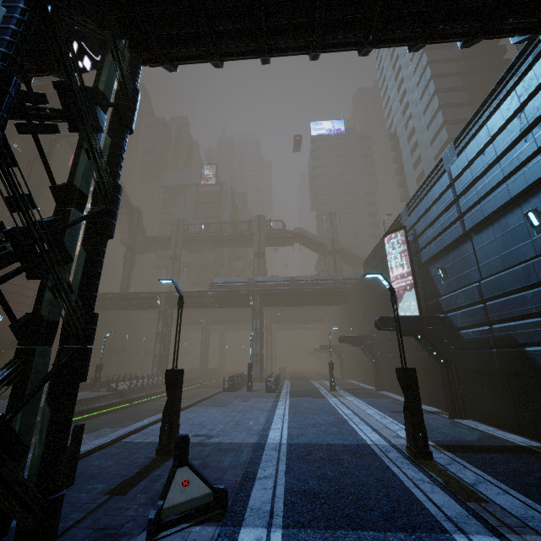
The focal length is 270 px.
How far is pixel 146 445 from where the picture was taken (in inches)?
366

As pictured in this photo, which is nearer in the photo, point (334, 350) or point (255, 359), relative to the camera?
point (255, 359)

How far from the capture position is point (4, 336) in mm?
29359

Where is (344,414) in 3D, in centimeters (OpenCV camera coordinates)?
(390, 760, 1426)

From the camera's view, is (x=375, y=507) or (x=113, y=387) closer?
(x=375, y=507)

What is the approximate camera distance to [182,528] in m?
4.66

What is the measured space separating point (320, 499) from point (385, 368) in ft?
70.5

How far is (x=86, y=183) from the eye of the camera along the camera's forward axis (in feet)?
21.3

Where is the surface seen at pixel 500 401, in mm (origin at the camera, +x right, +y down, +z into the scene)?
(9399, 5383, 11078)

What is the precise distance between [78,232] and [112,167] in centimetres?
171

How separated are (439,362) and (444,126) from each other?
39.7 meters

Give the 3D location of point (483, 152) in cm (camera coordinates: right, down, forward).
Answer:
(888, -490, 1125)

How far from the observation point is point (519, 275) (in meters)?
9.70

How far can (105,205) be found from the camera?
6043 mm

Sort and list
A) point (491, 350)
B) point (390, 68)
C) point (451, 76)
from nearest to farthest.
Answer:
point (491, 350) < point (451, 76) < point (390, 68)

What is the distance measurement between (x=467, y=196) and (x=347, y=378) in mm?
35247

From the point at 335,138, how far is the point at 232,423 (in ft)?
265

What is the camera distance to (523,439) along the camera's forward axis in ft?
31.4

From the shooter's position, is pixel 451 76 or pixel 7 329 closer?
pixel 7 329

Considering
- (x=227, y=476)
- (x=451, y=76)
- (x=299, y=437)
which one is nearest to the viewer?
(x=227, y=476)

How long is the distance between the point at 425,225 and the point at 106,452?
18433 millimetres

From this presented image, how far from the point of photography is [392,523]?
15.7 feet

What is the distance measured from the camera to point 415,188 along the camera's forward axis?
47000 millimetres
